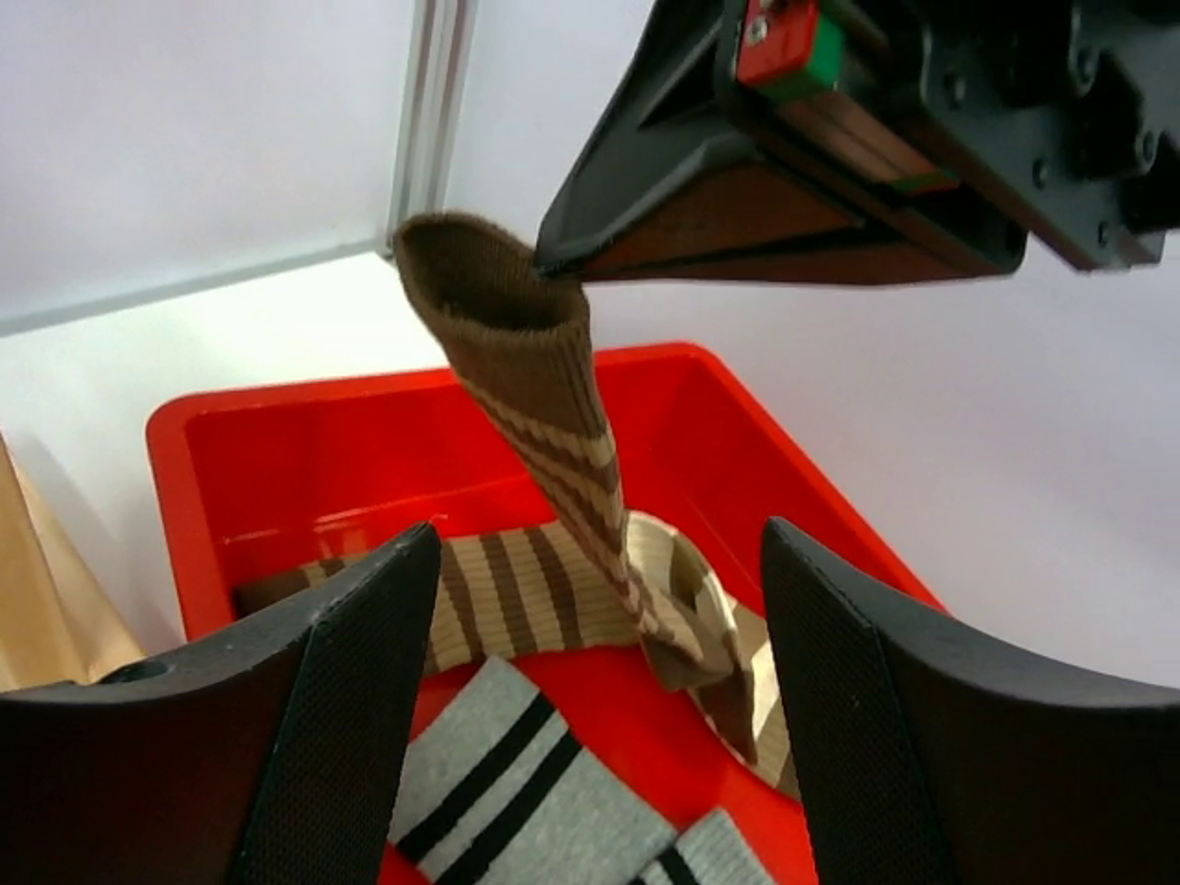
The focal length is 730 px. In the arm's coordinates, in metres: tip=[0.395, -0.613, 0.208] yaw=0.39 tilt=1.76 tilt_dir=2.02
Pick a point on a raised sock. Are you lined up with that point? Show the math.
Raised sock: at (554, 424)
Going straight down, the gripper lands at: (593, 535)
Error right in the image ~ -0.012 m
Error up in the image ~ 0.018 m
Image right, in the arm's axes = (cos(yaw), sin(yaw)) = (cos(0.39), sin(0.39)) = (0.925, 0.380)
Image up, in the arm's axes = (-sin(yaw), cos(yaw)) = (-0.380, 0.925)
Move = error right * image right + error up * image up = -0.012 * (0.925, 0.380) + 0.018 * (-0.380, 0.925) = (-0.018, 0.012) m
Target = tip + move = (0.395, -0.613) + (-0.018, 0.012) = (0.377, -0.601) m
Length of the move = sqrt((-0.018)**2 + 0.012**2) = 0.022 m
Lined up (within 0.02 m)? 0.022 >= 0.02, so no
